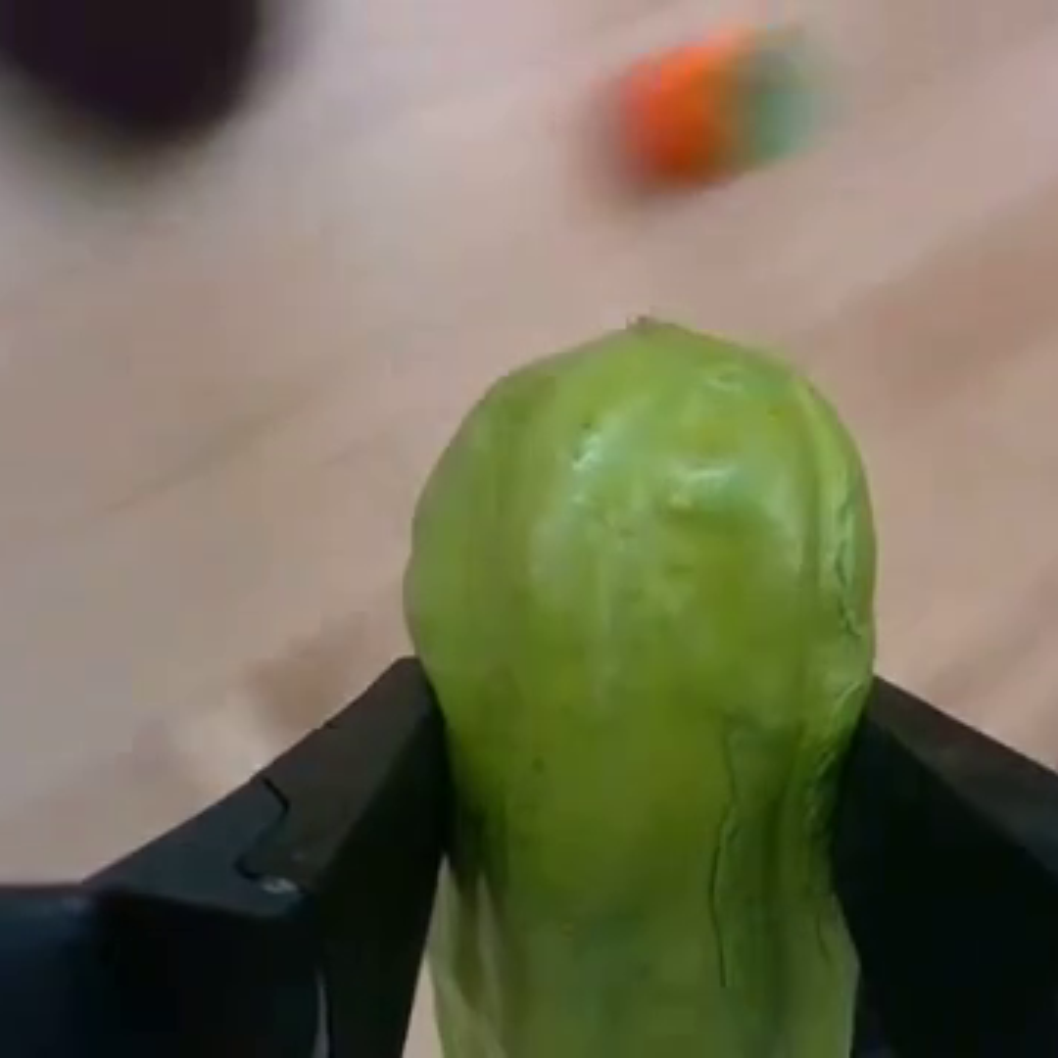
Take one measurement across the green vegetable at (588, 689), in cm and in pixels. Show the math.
Physical span ~ 4.2 cm
Opposite edges: (433, 689), (871, 689)
Span in the image = 871 - 433 = 438 px
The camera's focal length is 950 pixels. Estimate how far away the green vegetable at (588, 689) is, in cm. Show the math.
Depth = focal length * physical span / span in the image = 950 * 4.2 / 438 = 9.1 cm
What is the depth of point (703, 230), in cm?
23.8
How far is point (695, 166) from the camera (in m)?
0.233
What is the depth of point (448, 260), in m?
0.213
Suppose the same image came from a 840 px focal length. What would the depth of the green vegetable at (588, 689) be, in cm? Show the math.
Depth = focal length * physical span / span in the image = 840 * 4.2 / 438 = 8.1 cm
